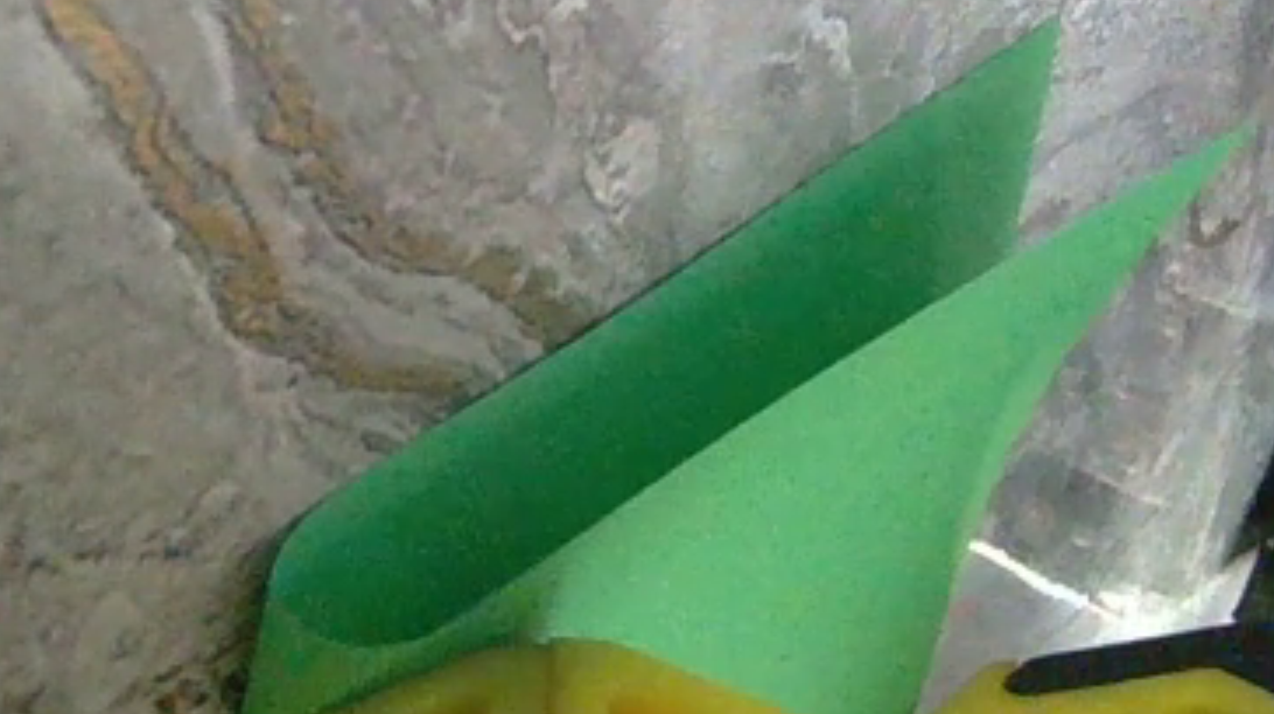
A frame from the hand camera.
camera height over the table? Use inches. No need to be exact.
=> approx. 2 inches
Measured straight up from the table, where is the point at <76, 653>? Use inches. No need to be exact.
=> approx. 0 inches
